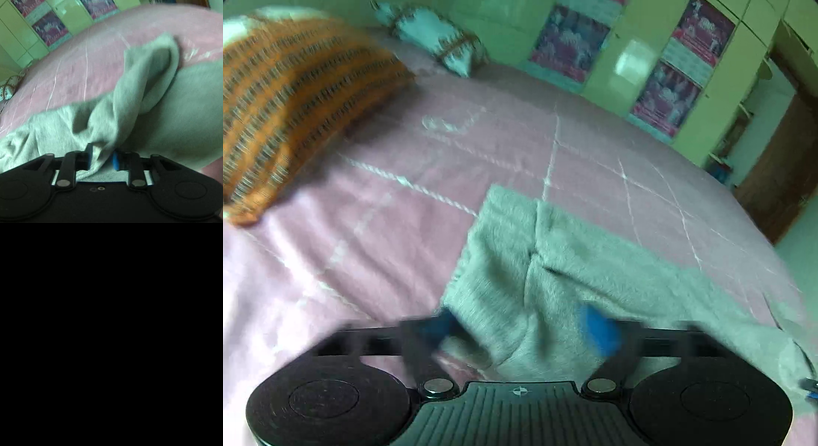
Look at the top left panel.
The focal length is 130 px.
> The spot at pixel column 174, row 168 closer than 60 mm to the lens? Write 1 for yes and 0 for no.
0
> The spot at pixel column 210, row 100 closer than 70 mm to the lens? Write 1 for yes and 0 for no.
0
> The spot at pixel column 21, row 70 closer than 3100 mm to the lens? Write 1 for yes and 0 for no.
1
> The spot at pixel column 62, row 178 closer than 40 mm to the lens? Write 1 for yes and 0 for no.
0
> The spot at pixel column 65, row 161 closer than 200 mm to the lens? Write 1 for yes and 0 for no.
1
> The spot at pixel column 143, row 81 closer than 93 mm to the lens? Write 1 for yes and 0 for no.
0
